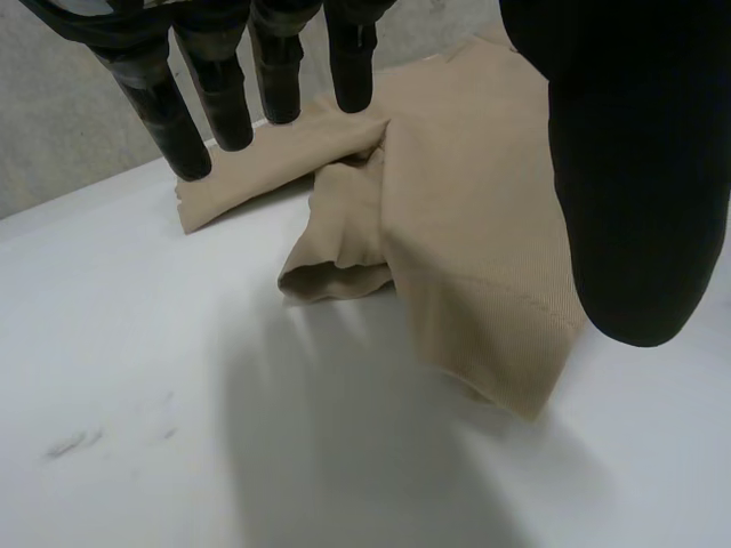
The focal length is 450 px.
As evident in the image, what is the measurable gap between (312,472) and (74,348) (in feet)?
0.81

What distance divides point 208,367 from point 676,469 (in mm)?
300

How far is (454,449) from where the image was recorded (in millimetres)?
260

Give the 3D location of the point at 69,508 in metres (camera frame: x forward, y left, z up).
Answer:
(0.278, 0.186, -0.145)

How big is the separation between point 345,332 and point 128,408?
0.547 feet

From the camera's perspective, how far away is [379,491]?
0.25m

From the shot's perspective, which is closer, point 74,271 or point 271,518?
point 271,518

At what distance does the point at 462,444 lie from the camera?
10.25 inches

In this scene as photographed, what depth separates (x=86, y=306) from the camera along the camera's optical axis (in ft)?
1.36

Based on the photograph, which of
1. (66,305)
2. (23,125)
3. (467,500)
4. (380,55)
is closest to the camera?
(467,500)

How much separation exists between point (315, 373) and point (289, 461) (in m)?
0.06

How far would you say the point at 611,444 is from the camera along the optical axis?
0.24m

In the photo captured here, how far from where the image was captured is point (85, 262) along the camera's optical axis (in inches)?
18.58

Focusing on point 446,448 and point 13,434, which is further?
point 13,434

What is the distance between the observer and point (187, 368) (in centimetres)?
34.0

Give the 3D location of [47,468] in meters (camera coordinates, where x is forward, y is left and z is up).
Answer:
(0.300, 0.216, -0.129)

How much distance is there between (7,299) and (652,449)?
55.3 centimetres

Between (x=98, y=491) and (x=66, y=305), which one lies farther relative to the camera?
(x=66, y=305)

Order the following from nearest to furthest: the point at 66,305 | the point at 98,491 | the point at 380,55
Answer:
the point at 98,491 < the point at 66,305 < the point at 380,55

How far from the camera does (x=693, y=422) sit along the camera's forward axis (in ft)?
0.79

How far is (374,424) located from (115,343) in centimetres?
23.6

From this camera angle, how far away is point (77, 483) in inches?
11.37

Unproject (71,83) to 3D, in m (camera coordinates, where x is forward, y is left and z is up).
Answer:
(0.602, 0.400, 0.263)
